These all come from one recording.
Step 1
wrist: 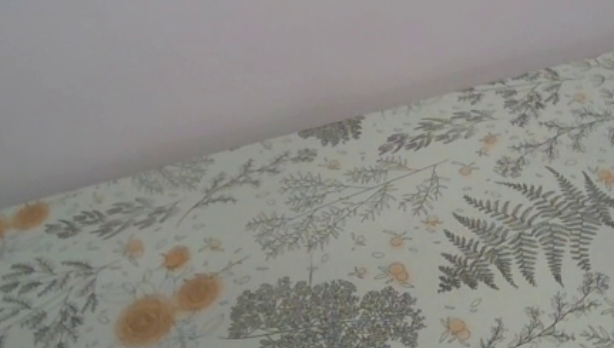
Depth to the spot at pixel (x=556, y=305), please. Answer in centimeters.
38.9 centimetres

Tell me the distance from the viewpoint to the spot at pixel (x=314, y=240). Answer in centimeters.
45.7 centimetres

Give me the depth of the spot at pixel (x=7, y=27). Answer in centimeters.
44.8 centimetres

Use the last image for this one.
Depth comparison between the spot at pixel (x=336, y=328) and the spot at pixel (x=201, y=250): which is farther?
the spot at pixel (x=201, y=250)

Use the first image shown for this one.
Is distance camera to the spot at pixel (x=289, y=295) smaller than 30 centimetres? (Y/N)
N

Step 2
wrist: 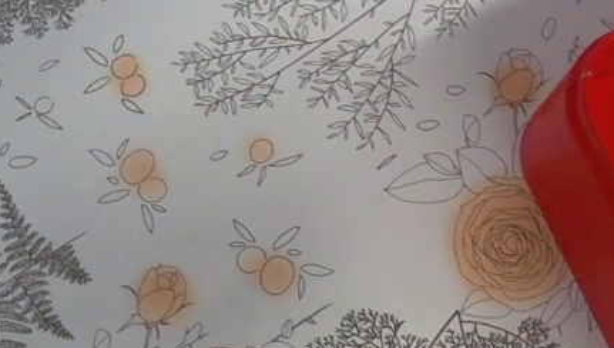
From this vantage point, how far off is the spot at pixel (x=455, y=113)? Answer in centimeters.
20.7 centimetres

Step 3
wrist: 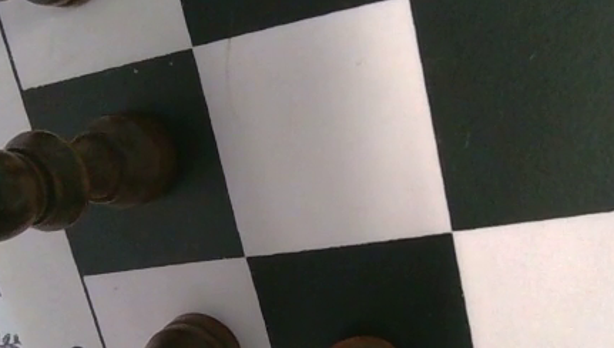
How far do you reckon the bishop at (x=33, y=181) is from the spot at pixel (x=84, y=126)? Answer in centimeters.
3.5 centimetres

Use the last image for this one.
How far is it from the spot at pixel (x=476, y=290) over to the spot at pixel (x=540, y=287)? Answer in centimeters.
1.0 centimetres

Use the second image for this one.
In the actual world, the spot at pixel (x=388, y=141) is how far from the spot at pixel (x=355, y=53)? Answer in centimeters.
3.4 centimetres

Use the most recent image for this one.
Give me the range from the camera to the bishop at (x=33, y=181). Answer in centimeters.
8.3 centimetres

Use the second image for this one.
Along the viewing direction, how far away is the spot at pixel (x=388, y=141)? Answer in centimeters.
20.8 centimetres

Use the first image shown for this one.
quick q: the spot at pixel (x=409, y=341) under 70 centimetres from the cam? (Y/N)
Y

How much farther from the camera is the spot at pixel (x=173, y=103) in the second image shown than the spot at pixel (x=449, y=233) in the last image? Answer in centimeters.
12.1 centimetres

